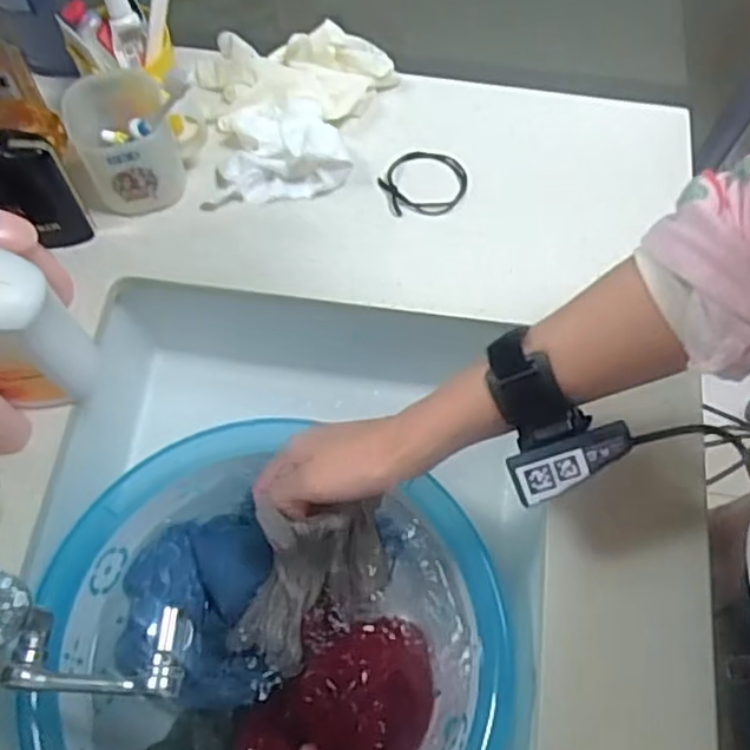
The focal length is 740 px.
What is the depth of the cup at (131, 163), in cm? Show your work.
Edge pixels: (103, 73), (144, 214)
Physical size: about 11.3 cm
Size in the image = sqrt((144 - 103)^2 + (214 - 73)^2) = 147 px
Distance = focal length * physical size / size in the image = 740 * 11.3 / 147 = 56.9 cm
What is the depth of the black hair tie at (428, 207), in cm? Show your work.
Edge pixels: (377, 183), (468, 183)
Physical size: about 7.3 cm
Size in the image = 468 - 377 = 91 px
Distance = focal length * physical size / size in the image = 740 * 7.3 / 91 = 59.4 cm
